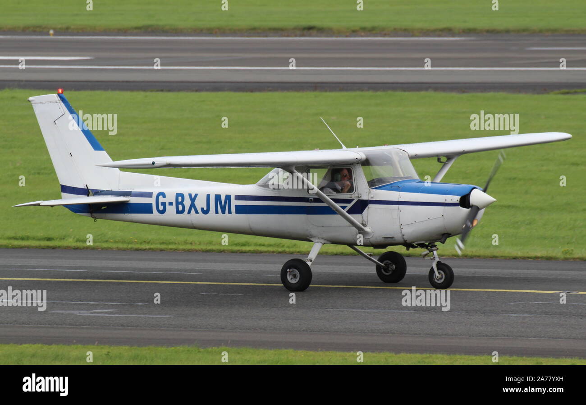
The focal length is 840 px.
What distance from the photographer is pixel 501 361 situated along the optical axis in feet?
35.0

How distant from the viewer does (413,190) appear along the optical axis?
14.4 meters

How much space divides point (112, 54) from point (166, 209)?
2354 centimetres

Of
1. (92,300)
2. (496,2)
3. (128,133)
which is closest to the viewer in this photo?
(92,300)

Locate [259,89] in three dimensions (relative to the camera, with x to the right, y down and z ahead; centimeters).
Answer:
(-128, -436, 3244)

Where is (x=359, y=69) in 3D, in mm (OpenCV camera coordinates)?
(2767, -5524, 34844)

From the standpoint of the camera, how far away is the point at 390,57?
36.3 meters

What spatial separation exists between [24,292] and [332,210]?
18.9ft

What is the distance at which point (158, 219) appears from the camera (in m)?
16.0

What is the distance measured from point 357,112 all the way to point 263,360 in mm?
20398

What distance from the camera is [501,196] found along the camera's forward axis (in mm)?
23797

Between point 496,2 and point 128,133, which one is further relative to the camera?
point 496,2

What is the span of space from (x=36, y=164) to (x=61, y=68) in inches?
375

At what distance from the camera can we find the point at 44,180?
2606 cm

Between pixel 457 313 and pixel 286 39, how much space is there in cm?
2918

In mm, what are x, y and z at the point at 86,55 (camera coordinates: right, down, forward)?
(-9348, -6636, 37875)

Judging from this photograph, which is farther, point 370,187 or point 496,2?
point 496,2

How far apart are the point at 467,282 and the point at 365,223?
8.31 ft

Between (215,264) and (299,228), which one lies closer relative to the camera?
(299,228)

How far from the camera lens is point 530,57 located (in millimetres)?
36188

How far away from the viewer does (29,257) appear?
61.5 feet

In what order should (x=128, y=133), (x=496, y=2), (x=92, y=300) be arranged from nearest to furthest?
(x=92, y=300)
(x=128, y=133)
(x=496, y=2)

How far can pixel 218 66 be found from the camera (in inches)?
1394
